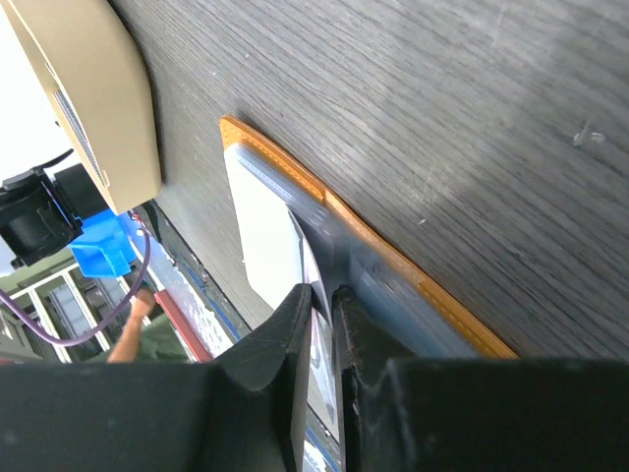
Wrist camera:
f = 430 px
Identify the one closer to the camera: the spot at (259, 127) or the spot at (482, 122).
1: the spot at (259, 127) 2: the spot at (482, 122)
2
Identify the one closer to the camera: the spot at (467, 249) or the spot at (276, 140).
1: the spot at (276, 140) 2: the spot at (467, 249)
2
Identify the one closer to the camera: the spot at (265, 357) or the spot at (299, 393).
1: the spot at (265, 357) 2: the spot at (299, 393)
1
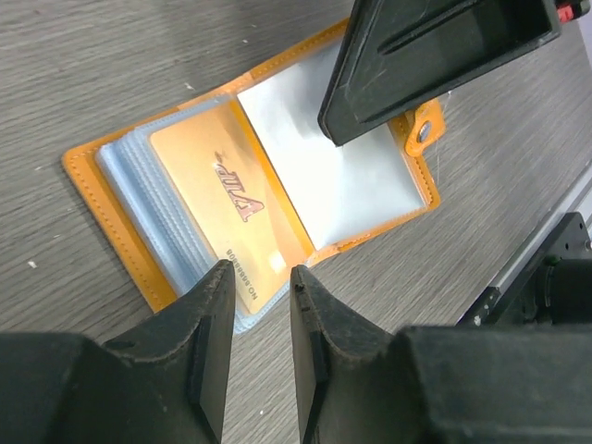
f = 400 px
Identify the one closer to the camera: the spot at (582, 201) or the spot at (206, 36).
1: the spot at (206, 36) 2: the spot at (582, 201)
1
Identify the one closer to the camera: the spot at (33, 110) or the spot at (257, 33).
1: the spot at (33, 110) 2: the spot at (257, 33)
1
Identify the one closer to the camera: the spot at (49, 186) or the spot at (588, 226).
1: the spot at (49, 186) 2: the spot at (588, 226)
1
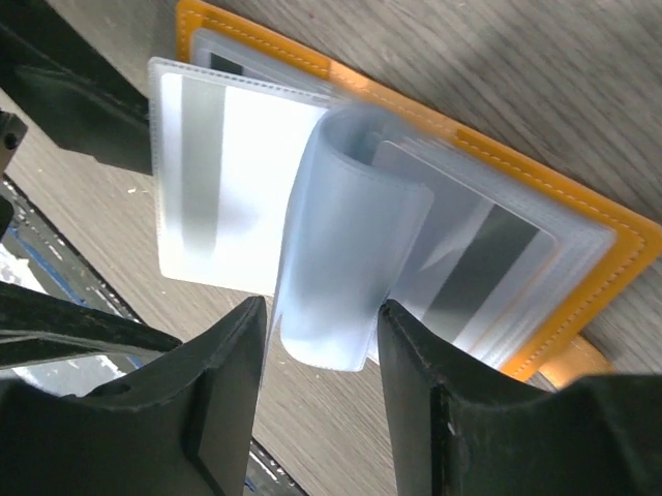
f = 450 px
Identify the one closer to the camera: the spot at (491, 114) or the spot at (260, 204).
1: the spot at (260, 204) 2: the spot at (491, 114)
2
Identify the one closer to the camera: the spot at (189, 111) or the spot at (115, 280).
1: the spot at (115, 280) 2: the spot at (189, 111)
2
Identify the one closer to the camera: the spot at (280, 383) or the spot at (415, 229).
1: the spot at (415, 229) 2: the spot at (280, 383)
1
